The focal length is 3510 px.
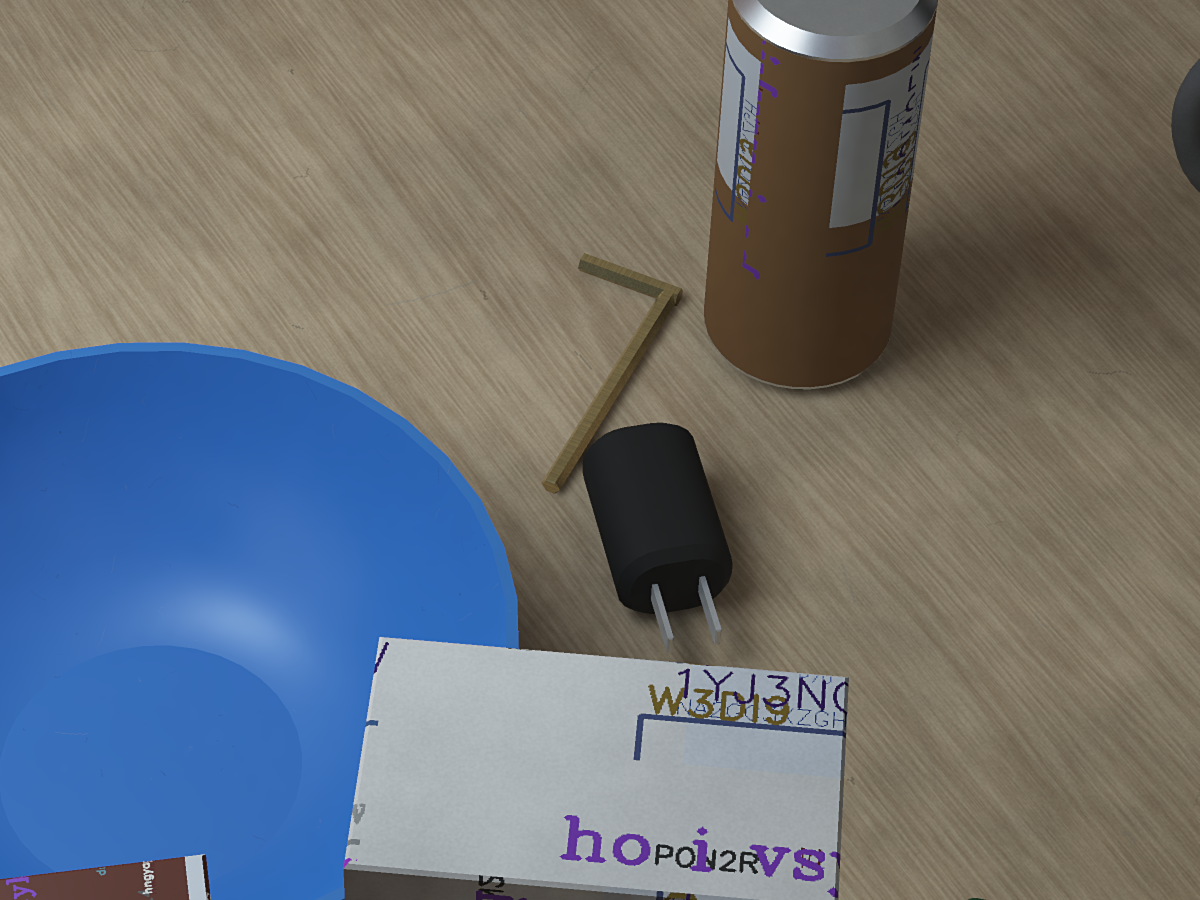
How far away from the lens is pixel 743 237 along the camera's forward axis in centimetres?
93.7

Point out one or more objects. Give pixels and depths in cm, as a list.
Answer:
- plug [658, 522]: 91.2 cm
- hex key [623, 364]: 97.5 cm

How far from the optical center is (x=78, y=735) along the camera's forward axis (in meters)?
0.891

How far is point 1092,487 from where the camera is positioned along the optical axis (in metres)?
0.958

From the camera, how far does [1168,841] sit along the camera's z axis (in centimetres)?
88.5

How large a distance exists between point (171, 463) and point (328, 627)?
60mm

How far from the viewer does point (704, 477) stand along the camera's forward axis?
3.051ft

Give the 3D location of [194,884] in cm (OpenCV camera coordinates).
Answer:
(-7.4, 7.9, 64.1)

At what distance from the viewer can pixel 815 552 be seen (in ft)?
3.087

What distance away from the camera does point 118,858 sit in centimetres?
86.7

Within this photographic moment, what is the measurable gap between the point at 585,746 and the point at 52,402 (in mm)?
252

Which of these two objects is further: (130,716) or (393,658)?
(130,716)

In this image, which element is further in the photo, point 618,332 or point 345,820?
point 618,332

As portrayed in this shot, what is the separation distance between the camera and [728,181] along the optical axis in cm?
93.0

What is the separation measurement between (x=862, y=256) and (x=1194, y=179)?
116 mm

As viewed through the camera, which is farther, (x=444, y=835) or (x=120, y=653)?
(x=120, y=653)

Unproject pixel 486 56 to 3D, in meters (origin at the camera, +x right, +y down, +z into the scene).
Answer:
(-0.034, -0.119, 1.059)

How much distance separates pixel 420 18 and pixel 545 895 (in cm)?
44.5
